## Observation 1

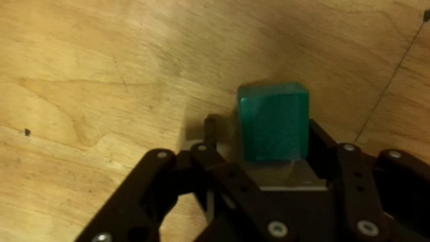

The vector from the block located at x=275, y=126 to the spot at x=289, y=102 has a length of 1.5 centimetres.
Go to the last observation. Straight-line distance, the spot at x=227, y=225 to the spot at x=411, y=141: 14.7 centimetres.
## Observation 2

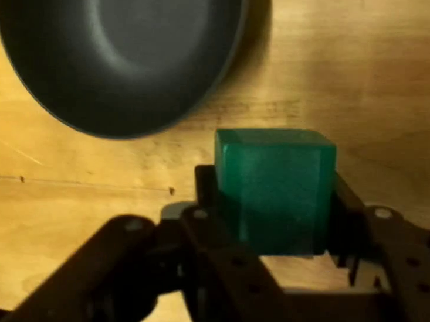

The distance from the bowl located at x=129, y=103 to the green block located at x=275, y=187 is 20.8 centimetres.
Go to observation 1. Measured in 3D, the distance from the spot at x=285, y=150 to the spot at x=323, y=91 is 4.6 centimetres.
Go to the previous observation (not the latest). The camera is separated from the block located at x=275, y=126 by 13.8 centimetres.
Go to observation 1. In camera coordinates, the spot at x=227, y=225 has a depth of 7.9 centimetres.
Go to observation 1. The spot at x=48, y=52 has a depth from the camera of 16.3 centimetres.
